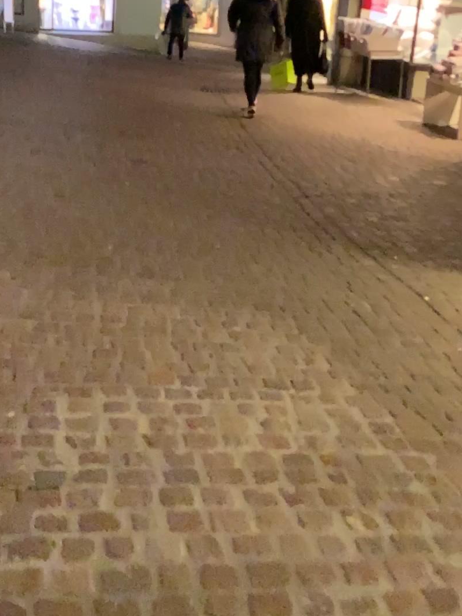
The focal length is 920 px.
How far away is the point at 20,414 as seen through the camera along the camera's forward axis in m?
2.74

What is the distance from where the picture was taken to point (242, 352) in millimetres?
3386

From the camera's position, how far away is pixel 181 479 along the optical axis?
251 centimetres

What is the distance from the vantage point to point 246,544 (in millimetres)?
2261

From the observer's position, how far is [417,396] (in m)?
3.18

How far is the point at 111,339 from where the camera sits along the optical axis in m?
3.36

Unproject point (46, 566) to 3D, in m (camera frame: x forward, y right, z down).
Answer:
(2.10, -0.41, 0.57)

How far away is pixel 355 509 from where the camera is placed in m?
2.46

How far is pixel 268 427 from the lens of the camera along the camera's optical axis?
9.36 ft

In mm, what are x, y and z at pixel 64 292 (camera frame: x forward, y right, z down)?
(3732, -678, -65)

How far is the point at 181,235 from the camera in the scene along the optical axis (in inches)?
184

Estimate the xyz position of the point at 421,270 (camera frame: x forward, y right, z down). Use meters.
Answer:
(4.53, 0.93, -0.19)
